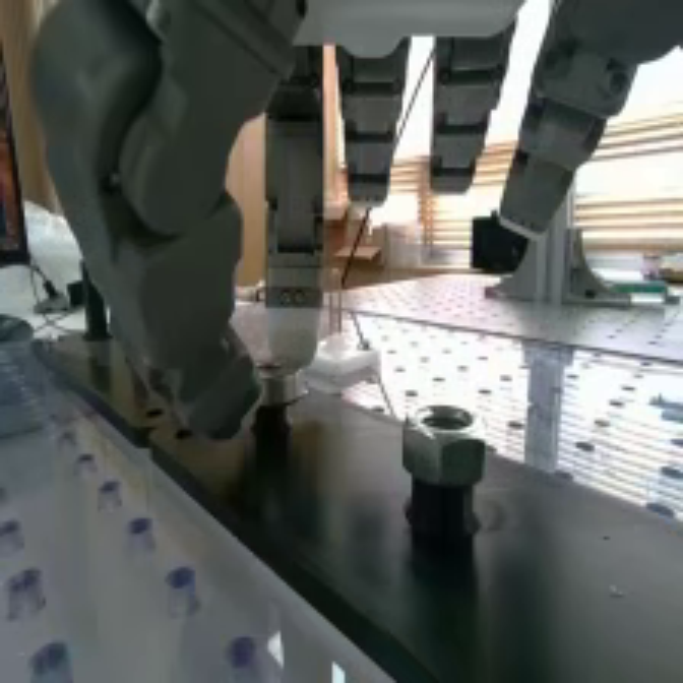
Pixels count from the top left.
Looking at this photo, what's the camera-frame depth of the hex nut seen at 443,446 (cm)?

9.1cm

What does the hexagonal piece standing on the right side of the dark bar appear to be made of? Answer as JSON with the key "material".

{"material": "metal"}

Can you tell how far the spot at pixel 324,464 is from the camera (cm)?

12.5cm

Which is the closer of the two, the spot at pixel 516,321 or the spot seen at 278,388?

The spot seen at 278,388

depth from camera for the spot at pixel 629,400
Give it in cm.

18.6cm

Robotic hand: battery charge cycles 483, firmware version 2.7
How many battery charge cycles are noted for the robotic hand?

The robotic hand is noted as having 483 battery charge cycles.

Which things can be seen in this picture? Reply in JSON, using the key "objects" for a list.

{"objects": ["grey robotic hand", "hex nuts", "dark flat bar", "table with a pattern of holes", "window blinds", "grey upright bracket"]}

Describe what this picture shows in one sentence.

A grey robotic hand reaches down to a metal nut on a dark flat bar, with another nut standing nearby and a table full of holes and bright window blinds behind.

